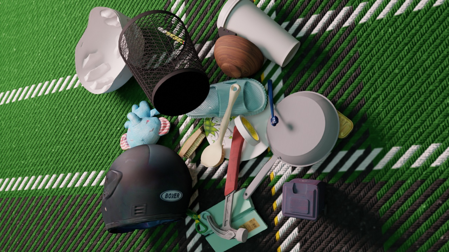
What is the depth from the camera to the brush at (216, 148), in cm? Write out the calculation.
Edge pixels: (239, 85), (204, 166)
Physical size parallel to the image plane ≈ 24.3 cm
Size in pixels = √((239 − 204)² + (166 − 85)²) = 88 px
Focal length ≈ 320 px
Depth = focal length × physical size ÷ size in pixels = 320 × 24.3 ÷ 88 = 88.4 cm
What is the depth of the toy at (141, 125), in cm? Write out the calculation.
Edge pixels: (124, 125), (170, 125)
Physical size parallel to the image plane ≈ 15.2 cm
Size in pixels = 170 − 124 = 46 px
Depth = focal length × physical size ÷ size in pixels = 320 × 15.2 ÷ 46 = 105.7 cm
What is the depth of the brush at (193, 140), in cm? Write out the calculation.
Edge pixels: (204, 126), (179, 155)
Physical size parallel to the image plane ≈ 11.9 cm
Size in pixels = √((204 − 179)² + (155 − 126)²) = 38 px
Depth = focal length × physical size ÷ size in pixels = 320 × 11.9 ÷ 38 = 100.2 cm
